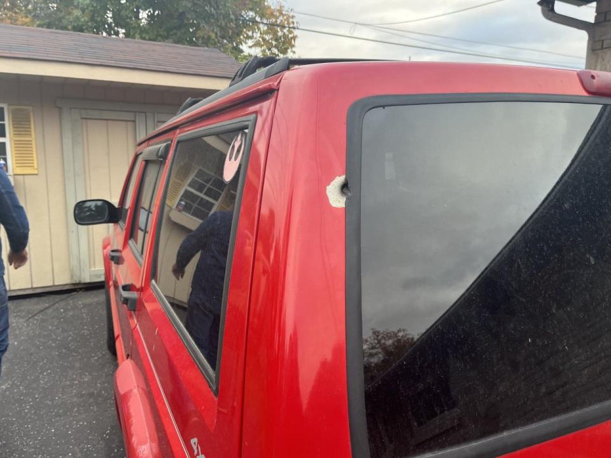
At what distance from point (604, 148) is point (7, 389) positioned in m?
4.27

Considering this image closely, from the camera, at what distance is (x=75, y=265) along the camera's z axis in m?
6.08

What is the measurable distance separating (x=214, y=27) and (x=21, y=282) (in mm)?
11205

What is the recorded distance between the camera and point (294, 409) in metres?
0.73

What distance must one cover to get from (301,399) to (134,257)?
196 cm

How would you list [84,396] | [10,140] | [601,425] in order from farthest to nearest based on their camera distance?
1. [10,140]
2. [84,396]
3. [601,425]

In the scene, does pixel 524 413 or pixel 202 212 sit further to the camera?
pixel 202 212

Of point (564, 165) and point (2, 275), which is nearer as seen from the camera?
point (564, 165)

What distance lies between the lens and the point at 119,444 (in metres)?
2.98

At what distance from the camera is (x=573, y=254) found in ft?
3.27

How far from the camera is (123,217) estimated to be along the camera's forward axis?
12.3 feet

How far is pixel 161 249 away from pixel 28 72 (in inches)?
176

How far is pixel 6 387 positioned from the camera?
3.69 meters

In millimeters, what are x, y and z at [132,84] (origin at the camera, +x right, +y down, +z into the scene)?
(-2137, -1784, 5633)

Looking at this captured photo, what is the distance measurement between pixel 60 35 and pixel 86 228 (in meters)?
2.88

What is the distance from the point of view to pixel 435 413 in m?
0.82

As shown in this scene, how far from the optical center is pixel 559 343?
95 cm

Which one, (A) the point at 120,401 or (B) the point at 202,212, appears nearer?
(B) the point at 202,212

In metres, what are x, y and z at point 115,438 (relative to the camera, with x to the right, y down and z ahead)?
(-1.26, 1.39, 3.04)

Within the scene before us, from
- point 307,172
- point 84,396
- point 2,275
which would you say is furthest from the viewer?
point 84,396

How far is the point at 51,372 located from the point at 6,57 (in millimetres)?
3369

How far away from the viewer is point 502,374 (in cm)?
87

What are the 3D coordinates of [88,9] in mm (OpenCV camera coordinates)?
(-6541, -6598, 13758)
